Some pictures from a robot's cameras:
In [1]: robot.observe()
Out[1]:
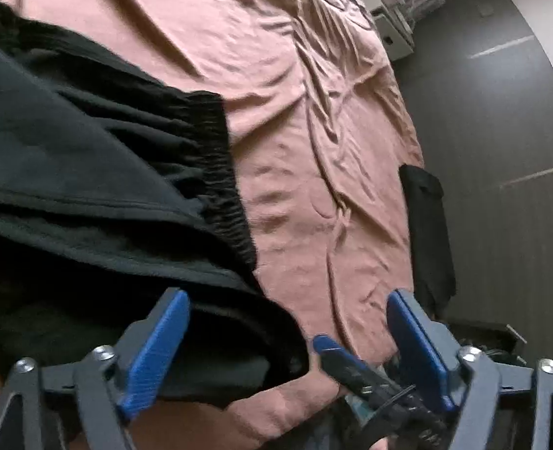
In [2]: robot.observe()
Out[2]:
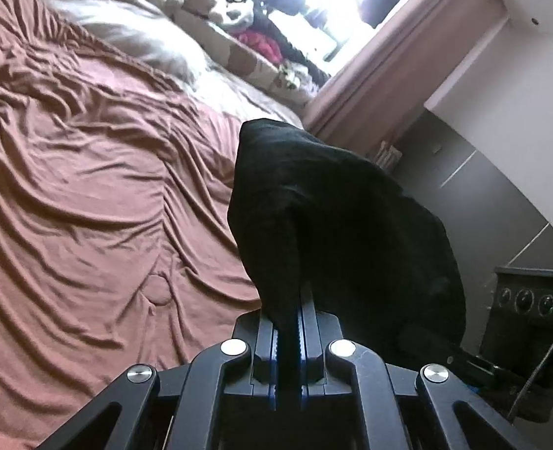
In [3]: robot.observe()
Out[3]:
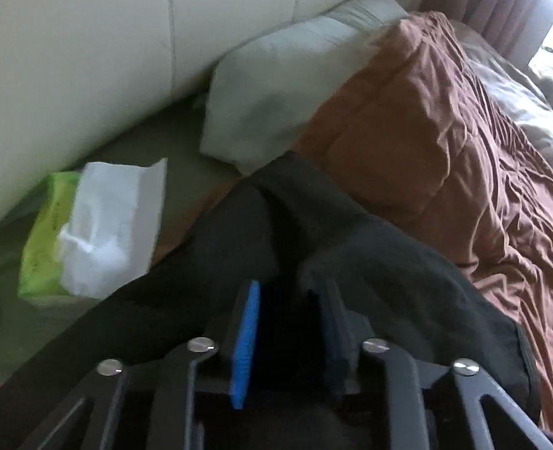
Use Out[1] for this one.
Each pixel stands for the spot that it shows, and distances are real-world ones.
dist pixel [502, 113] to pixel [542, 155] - 28.2 cm
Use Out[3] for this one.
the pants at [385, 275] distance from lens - 14.2 cm
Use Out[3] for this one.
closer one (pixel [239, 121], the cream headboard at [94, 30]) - the cream headboard at [94, 30]
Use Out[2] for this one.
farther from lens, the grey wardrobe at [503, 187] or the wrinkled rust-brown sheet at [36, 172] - the grey wardrobe
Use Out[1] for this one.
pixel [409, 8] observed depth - 115.0 cm
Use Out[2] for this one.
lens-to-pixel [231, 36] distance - 146.5 cm
